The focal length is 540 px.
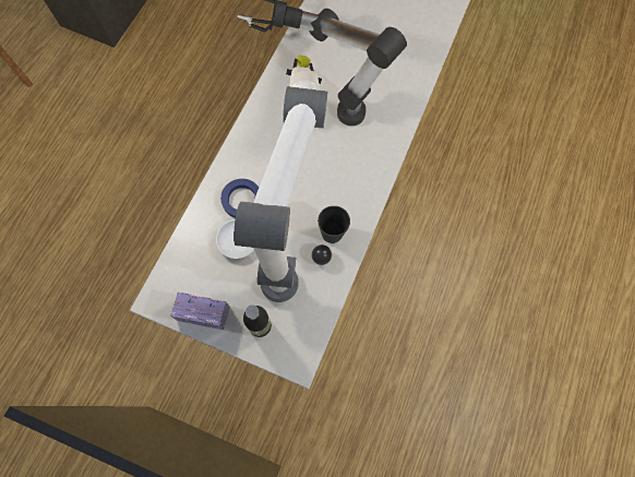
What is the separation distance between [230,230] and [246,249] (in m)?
0.070

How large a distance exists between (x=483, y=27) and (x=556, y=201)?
0.962m

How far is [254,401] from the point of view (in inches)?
82.38

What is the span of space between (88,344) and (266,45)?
1523 millimetres

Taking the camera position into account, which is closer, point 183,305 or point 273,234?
point 273,234

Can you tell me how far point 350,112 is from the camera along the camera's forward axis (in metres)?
1.604

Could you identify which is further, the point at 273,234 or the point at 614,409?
the point at 614,409

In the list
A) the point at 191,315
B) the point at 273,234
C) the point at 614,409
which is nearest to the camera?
the point at 273,234

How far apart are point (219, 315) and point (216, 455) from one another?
0.487 meters

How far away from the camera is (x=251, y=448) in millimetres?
2045

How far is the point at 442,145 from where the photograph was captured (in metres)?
2.421

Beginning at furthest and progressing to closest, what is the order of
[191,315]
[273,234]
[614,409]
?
[614,409] > [191,315] > [273,234]

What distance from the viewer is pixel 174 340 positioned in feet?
7.064

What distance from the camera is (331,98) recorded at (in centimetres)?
167.3

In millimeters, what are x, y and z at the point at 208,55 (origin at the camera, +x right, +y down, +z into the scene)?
(-511, -865, 2534)

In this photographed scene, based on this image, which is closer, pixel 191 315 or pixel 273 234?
pixel 273 234

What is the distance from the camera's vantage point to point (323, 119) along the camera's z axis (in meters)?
1.102

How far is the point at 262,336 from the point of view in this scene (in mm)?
1454

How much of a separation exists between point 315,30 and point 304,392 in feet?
4.313

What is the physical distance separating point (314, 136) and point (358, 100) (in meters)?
0.189

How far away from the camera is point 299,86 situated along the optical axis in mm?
1154

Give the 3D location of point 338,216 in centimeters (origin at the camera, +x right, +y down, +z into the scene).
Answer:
(5.9, -6.2, 150.0)

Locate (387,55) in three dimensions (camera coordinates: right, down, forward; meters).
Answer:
(0.164, -0.430, 1.235)
